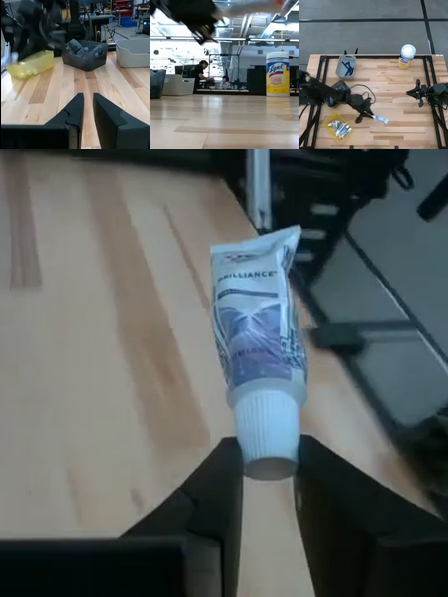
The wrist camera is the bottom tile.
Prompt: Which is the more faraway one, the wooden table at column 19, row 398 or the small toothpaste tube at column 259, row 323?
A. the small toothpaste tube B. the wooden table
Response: B

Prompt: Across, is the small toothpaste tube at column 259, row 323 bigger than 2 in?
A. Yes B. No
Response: B

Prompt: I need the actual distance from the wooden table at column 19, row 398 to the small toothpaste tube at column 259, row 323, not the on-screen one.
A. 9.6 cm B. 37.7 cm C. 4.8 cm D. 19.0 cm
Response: D

